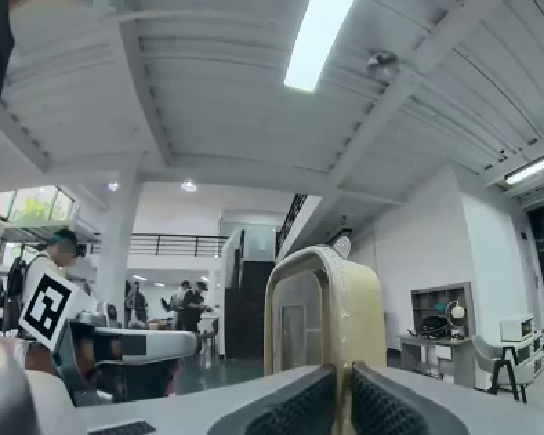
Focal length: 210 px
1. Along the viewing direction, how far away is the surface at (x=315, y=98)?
around 2.06 m
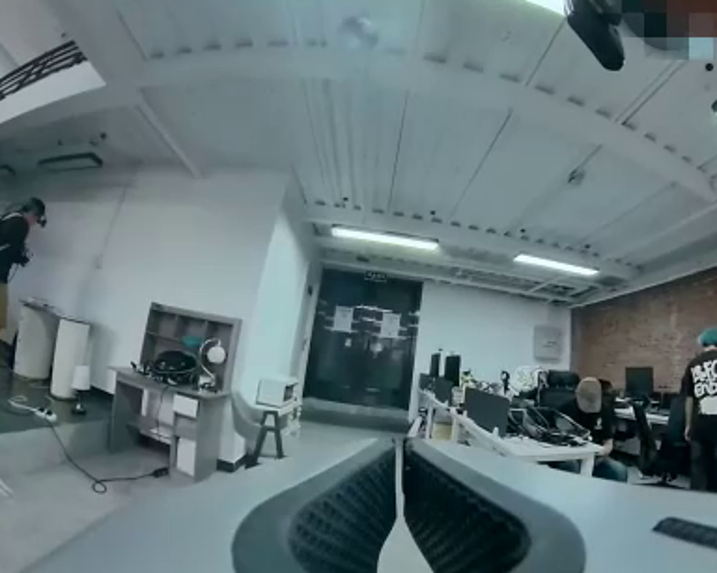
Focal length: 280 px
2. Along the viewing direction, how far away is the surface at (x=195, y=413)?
around 2.02 m
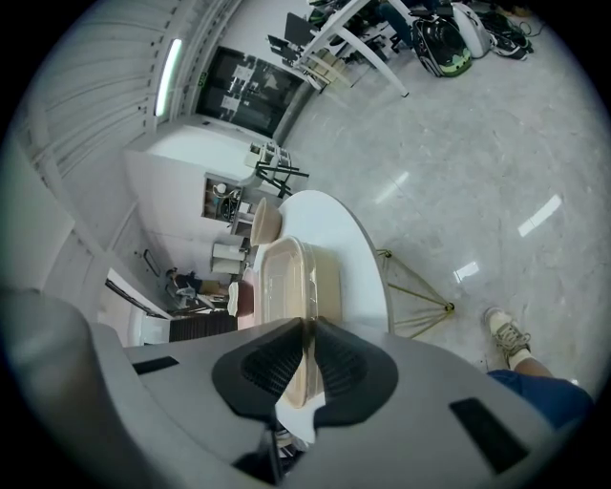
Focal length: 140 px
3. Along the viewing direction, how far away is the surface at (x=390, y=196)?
around 0.83 m
